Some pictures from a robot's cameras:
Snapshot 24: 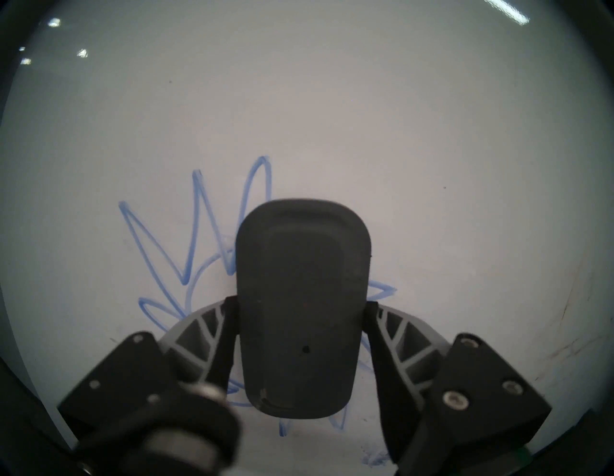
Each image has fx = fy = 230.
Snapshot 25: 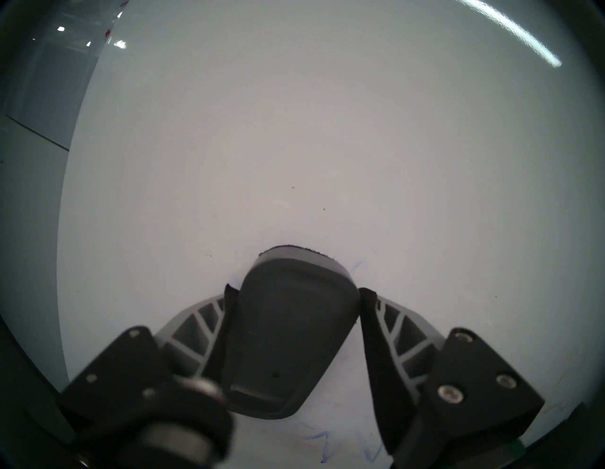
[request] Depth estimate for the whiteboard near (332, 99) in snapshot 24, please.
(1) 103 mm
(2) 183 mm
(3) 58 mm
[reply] (1)
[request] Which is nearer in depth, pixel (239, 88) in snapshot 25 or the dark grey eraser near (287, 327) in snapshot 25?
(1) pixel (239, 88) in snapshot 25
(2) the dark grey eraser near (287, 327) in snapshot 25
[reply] (2)
